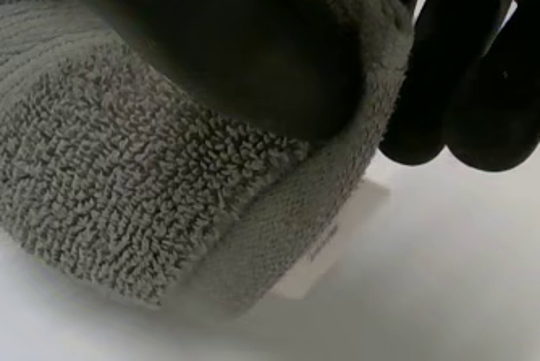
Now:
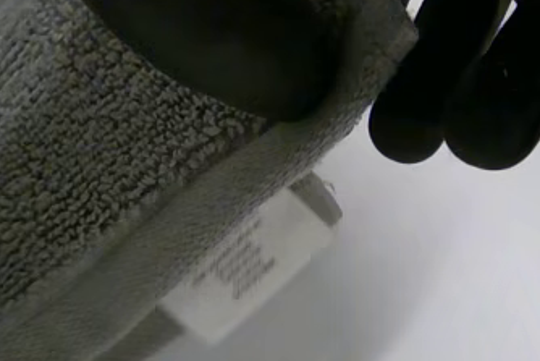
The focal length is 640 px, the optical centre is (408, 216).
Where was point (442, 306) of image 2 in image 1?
out of view
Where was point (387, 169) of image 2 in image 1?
out of view
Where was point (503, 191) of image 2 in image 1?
out of view
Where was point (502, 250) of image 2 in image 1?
out of view
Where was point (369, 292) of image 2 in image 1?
out of view
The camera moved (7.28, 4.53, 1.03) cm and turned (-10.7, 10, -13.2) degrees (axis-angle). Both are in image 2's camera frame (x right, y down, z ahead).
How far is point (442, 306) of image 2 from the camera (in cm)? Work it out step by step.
Same point in image 1: out of view, so can't triangulate
Estimated depth ≈ 28.9 cm
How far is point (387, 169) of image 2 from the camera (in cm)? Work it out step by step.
Same point in image 1: out of view, so can't triangulate
Estimated depth ≈ 30.8 cm
